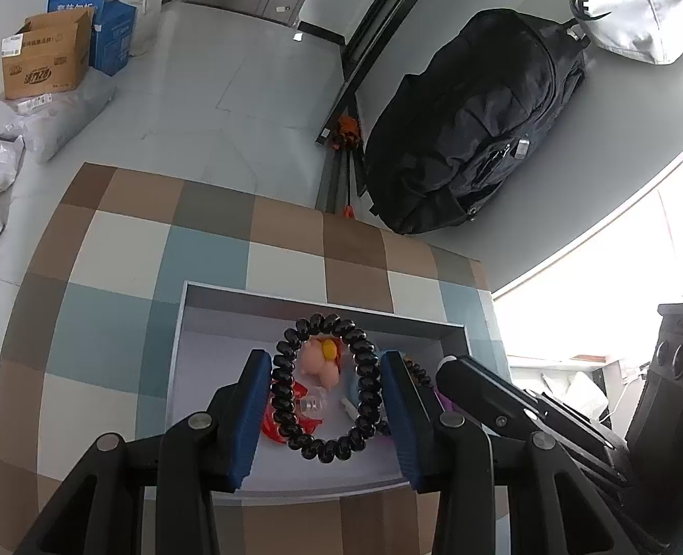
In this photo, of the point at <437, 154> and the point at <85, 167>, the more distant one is the point at <437, 154>.
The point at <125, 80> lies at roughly 80.5 centimetres from the camera.
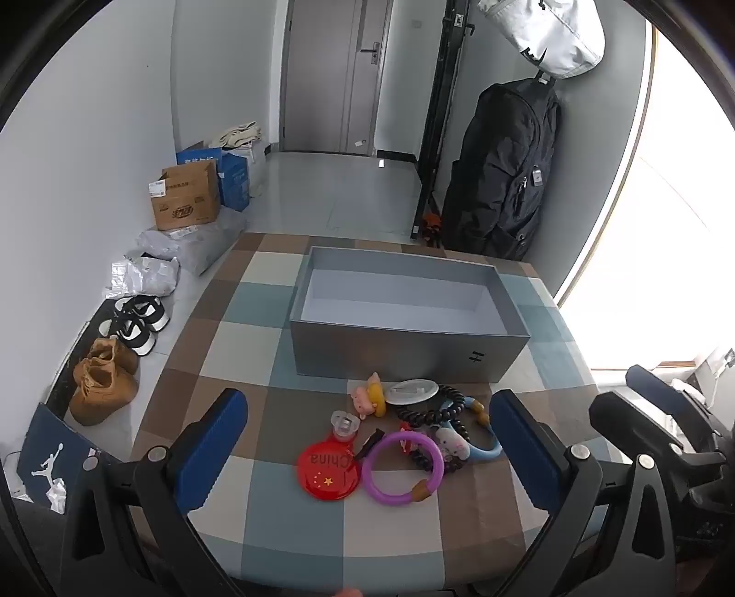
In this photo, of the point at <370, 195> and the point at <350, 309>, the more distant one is the point at <370, 195>.
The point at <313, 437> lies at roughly 18.7 centimetres from the camera.
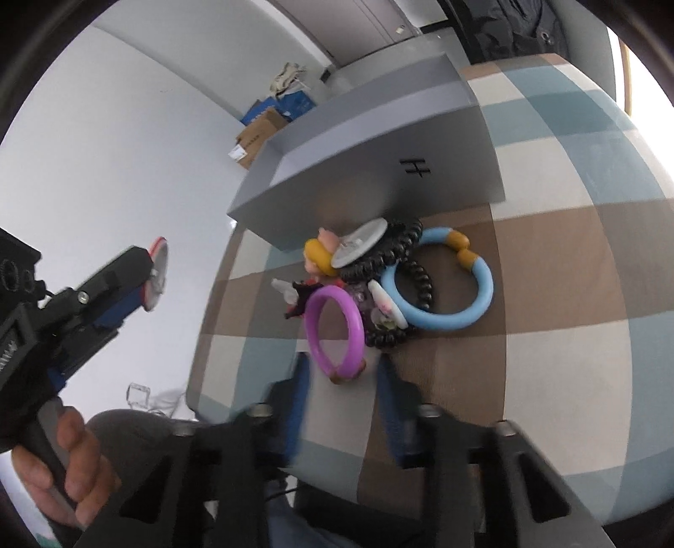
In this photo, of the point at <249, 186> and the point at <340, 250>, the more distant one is the point at <249, 186>.
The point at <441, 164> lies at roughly 11.0 centimetres from the camera.
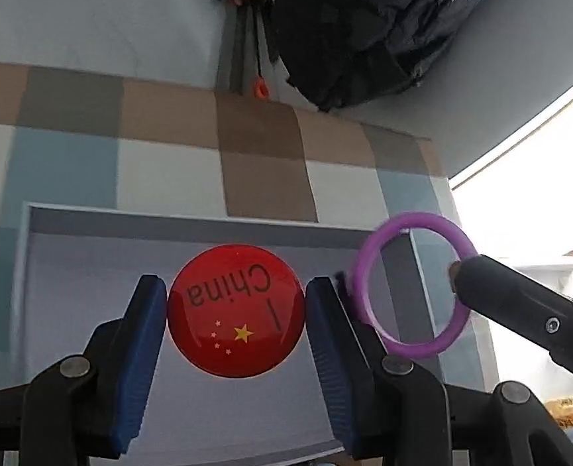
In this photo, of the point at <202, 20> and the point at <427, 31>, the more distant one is the point at <202, 20>.
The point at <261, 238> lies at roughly 18.4 centimetres from the camera.
